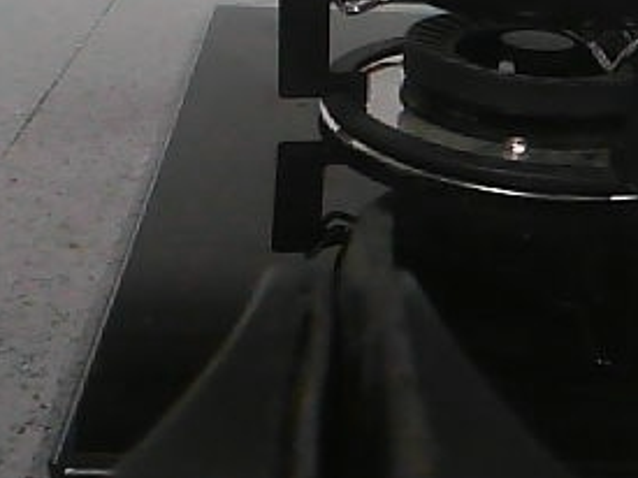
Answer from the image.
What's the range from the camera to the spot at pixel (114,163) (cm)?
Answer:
About 42.9 cm.
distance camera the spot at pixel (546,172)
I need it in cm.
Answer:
About 39.6 cm.
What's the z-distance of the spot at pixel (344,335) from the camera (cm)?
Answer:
About 11.9 cm.
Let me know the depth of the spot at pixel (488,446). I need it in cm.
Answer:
About 8.6 cm.
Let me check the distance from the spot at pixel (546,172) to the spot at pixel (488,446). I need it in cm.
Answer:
About 32.0 cm.
